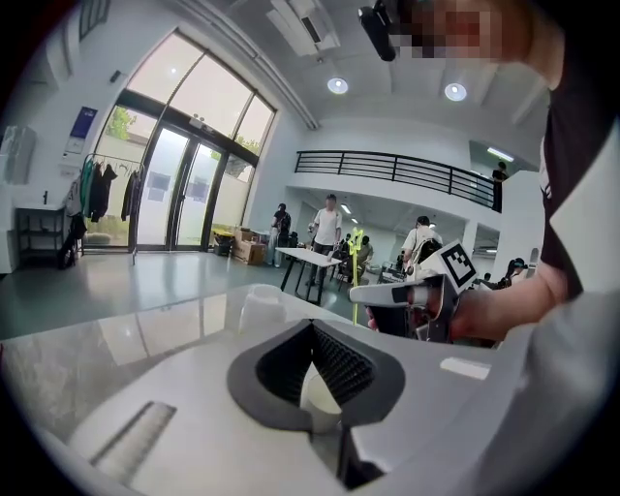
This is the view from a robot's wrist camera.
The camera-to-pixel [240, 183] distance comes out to 3.39 m.
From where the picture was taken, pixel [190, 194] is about 2.38 m away.
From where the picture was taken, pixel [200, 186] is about 2.51 m away.
